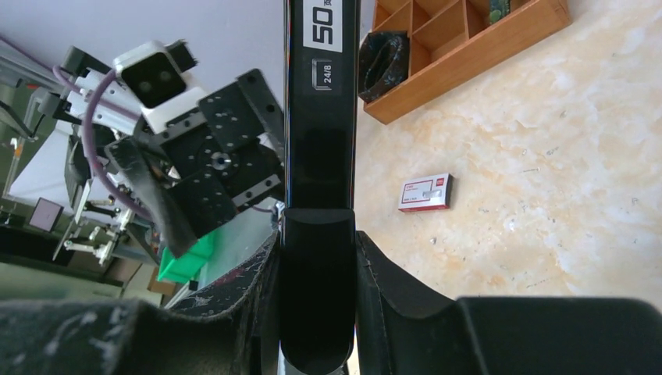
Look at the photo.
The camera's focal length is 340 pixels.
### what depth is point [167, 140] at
Close to 0.286 meters.

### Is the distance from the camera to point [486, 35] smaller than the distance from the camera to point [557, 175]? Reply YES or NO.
NO

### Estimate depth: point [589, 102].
Depth: 0.300 meters.

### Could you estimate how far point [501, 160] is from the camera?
I'd say 0.347 meters.

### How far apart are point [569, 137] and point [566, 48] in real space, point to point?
roughly 0.104 meters

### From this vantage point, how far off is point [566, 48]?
Maybe 0.338 meters.

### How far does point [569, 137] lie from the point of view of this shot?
Around 0.302 meters.

